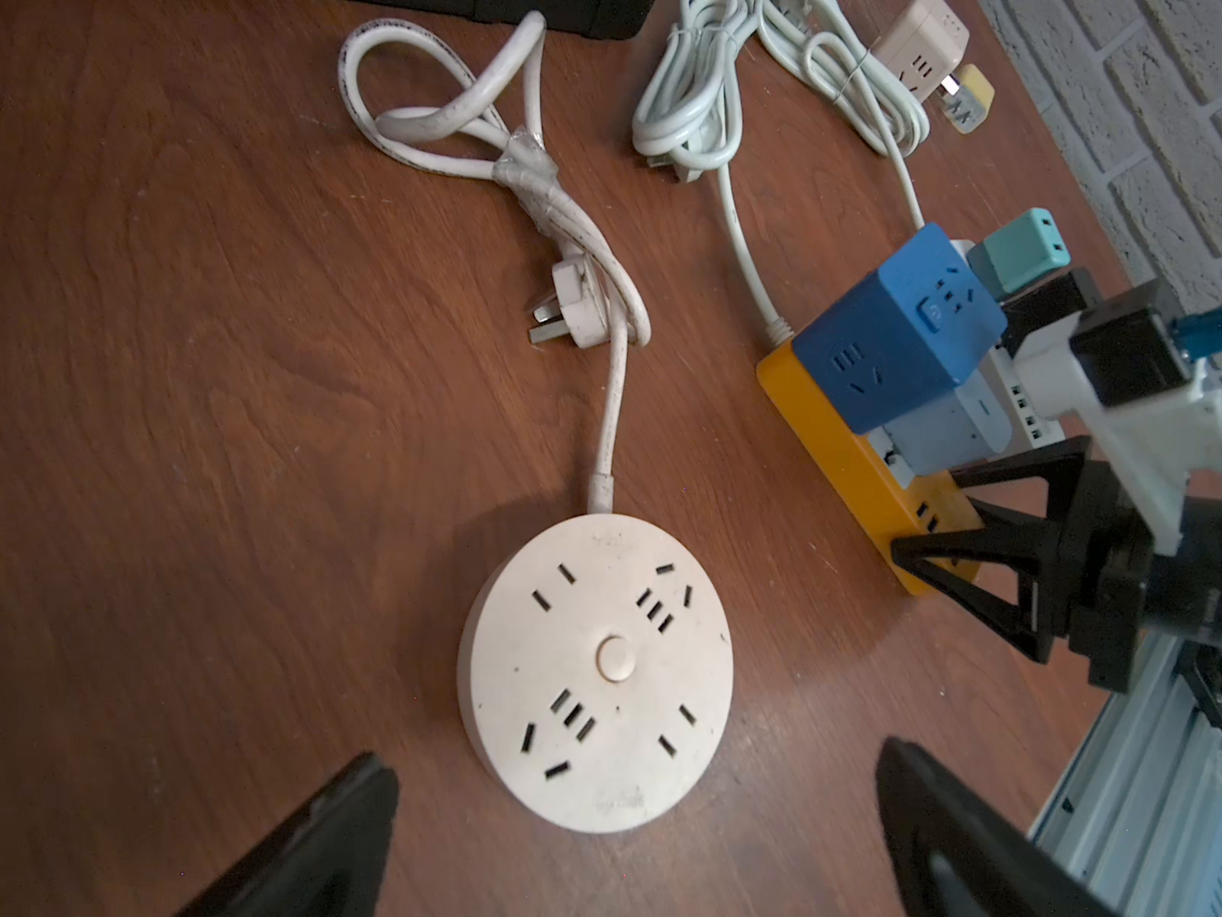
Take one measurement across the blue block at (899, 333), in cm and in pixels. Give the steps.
Physical size ≈ 5.8 cm
Edges: (860, 282), (944, 392)
Apparent size = √((944 − 860)² + (392 − 282)²) = 138 px
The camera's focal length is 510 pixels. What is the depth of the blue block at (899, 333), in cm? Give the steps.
Distance from the camera = focal length × physical size / apparent size = 510 × 5.8 / 138 = 21.4 cm
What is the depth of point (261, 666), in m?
0.162
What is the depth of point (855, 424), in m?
0.261
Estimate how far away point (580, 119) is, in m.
0.277
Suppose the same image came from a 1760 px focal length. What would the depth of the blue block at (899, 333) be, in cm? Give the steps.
Distance from the camera = focal length × physical size / apparent size = 1760 × 5.8 / 138 = 74.0 cm
